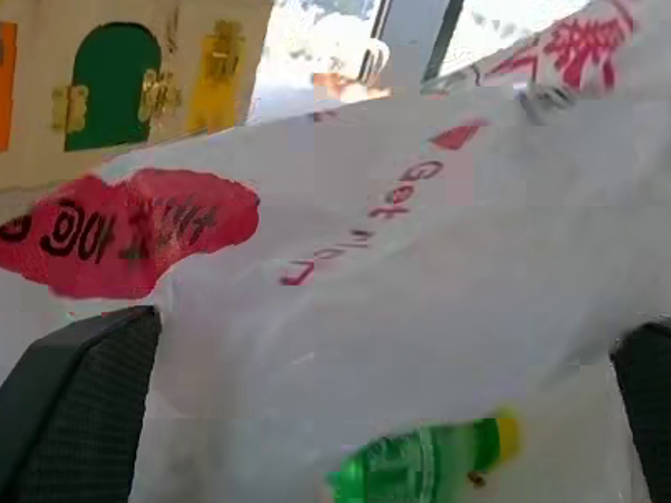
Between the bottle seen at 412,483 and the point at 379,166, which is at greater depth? the bottle seen at 412,483
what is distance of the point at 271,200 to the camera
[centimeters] 13 cm
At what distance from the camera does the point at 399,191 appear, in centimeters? 13 cm
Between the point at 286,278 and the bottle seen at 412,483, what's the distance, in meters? 0.13 m
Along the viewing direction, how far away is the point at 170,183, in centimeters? 13 cm
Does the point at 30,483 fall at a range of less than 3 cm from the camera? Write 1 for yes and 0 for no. 0
